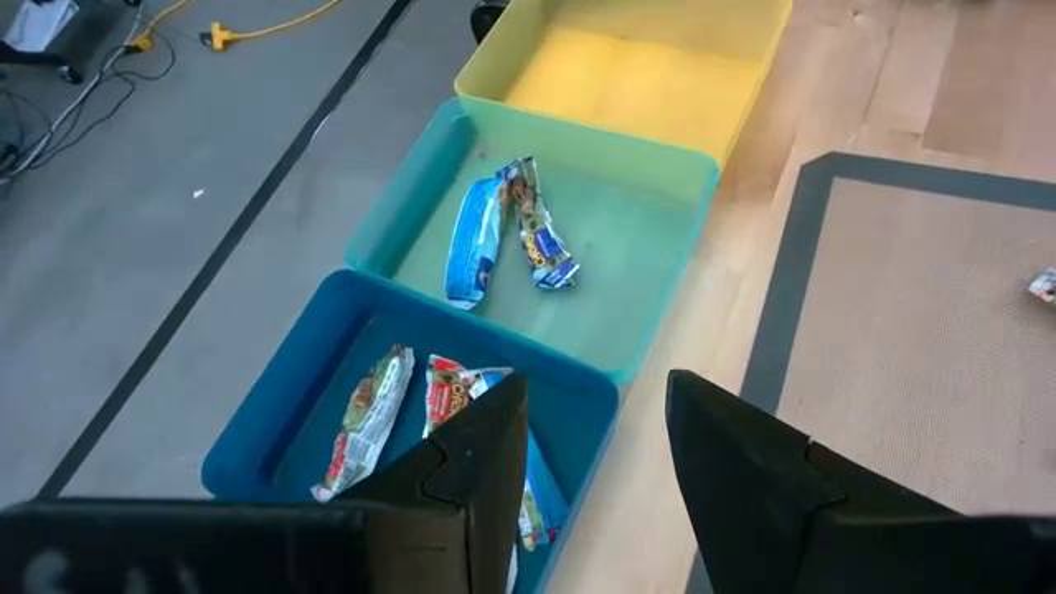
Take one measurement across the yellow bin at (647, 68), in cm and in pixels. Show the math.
Actual size ≈ 25.8 cm
Opposite edges: (496, 26), (759, 84)
Size in pixels = sqrt((759 - 496)^2 + (84 - 26)^2) = 269 px
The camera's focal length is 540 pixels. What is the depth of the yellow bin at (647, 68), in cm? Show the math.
Depth = focal length * actual size / size in pixels = 540 * 25.8 / 269 = 51.8 cm
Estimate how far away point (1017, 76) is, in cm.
44.3
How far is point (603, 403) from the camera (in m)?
0.38
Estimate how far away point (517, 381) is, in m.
0.10
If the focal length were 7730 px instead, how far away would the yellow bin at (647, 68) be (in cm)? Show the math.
Depth = focal length * actual size / size in pixels = 7730 * 25.8 / 269 = 741.4 cm
